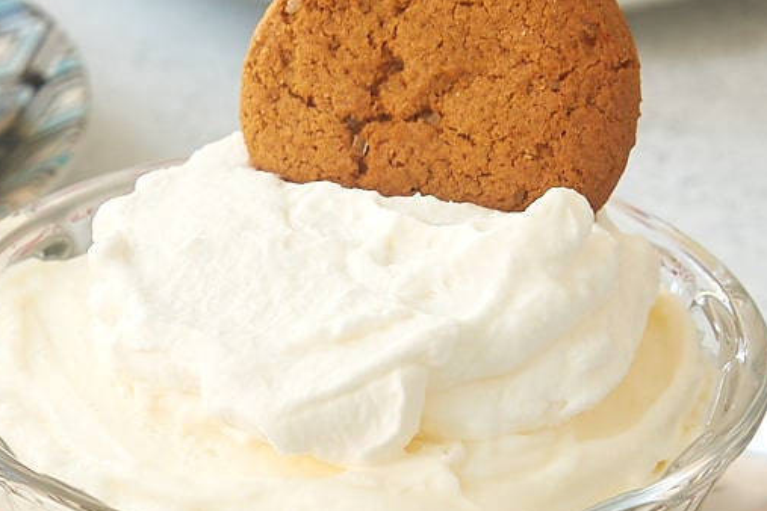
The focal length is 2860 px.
Question: distance from camera to the spoon bowl at (x=761, y=476) (mm)? Reply in plain English.
Answer: The spoon bowl at (x=761, y=476) lies at roughly 402 mm from the camera.

Question: distance from camera to the round ginger cookie at (x=444, y=65) (mm)? Reply in plain English.
Answer: The round ginger cookie at (x=444, y=65) lies at roughly 364 mm from the camera.

